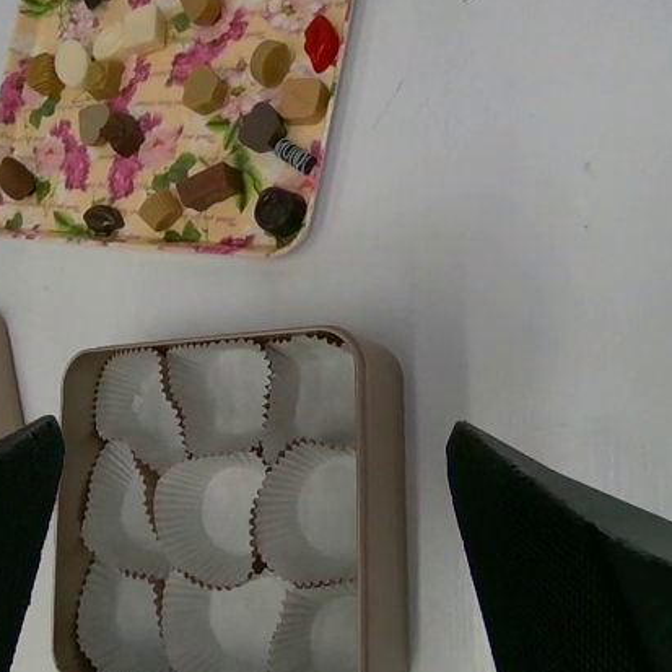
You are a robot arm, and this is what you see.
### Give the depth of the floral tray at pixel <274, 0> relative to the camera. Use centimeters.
38.6

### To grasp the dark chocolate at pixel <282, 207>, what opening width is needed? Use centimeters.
2.8

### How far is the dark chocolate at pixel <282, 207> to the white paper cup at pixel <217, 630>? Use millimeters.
237

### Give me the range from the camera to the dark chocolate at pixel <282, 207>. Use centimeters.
35.1

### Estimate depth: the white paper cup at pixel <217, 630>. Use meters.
0.353

